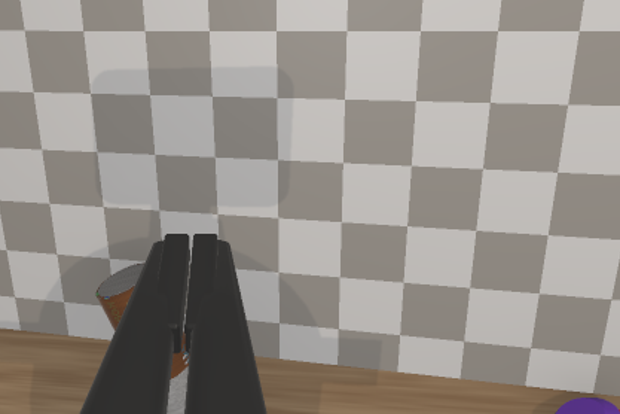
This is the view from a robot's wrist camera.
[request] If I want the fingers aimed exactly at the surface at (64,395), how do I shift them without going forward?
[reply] 5.0 cm left and 9.8 cm down.
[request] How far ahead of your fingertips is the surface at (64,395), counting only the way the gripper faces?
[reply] Approx. 4.6 cm.
